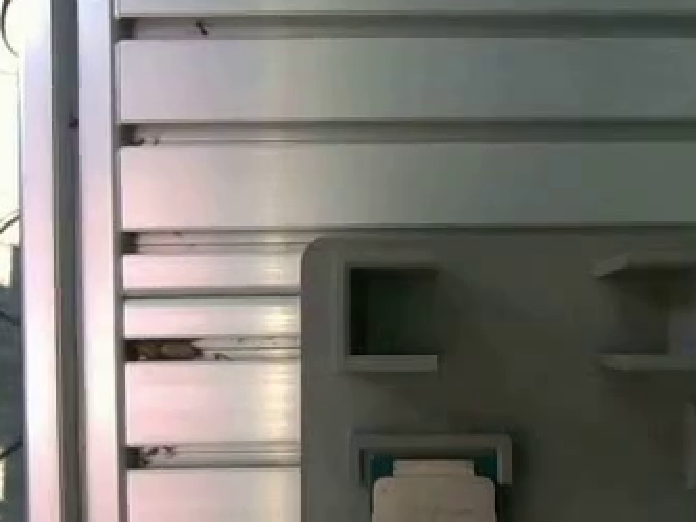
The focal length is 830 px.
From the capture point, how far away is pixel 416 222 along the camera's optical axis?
1.008 feet

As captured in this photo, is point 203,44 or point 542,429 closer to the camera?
point 542,429

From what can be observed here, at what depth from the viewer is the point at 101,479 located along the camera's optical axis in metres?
0.31

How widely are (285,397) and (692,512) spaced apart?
156 mm

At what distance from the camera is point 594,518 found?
29.0 cm

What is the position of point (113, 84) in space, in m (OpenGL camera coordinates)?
(-0.086, 0.064, -0.318)

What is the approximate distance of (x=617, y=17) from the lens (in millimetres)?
310

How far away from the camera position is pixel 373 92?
0.31m

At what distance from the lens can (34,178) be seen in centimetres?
31.4

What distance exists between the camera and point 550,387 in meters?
0.29

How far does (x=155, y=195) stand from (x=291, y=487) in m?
0.12

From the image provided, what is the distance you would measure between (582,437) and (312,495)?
10.0cm

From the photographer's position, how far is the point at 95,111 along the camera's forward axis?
316 millimetres

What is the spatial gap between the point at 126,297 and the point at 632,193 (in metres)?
0.19

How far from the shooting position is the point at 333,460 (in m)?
0.29

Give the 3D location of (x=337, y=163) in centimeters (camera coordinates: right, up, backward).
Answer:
(-0.3, 3.5, -31.1)

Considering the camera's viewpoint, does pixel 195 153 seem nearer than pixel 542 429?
No

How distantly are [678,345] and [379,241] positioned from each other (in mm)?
114

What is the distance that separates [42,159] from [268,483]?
0.14m

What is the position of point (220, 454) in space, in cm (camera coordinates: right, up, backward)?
(-4.7, -7.2, -30.6)
